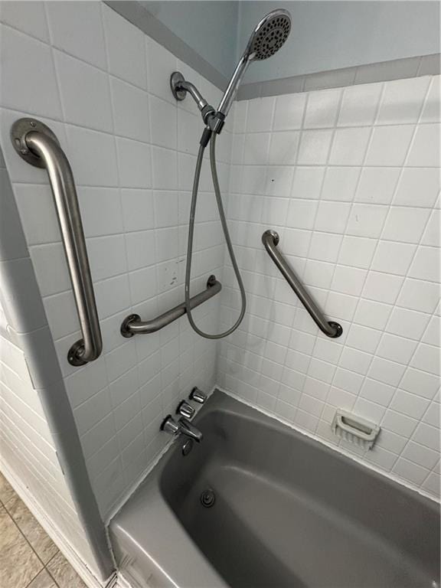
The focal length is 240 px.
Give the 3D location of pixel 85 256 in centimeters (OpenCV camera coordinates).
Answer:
(-23, -6, 40)

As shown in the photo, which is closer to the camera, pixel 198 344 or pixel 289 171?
pixel 289 171

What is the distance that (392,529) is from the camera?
92 cm

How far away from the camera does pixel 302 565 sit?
0.90 m

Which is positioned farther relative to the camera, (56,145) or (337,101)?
(337,101)

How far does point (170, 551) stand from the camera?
679 millimetres

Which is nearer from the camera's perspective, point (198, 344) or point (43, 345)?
point (43, 345)

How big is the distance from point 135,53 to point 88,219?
34cm

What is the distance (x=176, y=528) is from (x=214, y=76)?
1.34 m

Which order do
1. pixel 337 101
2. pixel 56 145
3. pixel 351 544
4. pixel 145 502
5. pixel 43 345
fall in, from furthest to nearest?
pixel 351 544 > pixel 145 502 > pixel 337 101 > pixel 43 345 > pixel 56 145

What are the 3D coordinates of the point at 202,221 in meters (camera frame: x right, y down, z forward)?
(-0.06, -0.24, 0.78)

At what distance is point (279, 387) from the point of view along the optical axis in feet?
3.37

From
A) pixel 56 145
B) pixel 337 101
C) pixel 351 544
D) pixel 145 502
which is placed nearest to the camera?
pixel 56 145

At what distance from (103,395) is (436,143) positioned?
1.01 m

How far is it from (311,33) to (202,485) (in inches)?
65.8

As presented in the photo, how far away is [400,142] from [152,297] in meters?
0.75

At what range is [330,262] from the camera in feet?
2.51

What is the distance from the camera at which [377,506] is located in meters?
0.93

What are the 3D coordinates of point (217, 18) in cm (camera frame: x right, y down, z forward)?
(-1, -74, 64)

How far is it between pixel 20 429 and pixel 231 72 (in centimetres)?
123

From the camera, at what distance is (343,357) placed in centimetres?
84

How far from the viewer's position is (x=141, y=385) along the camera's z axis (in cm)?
72

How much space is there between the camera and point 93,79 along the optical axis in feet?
1.35
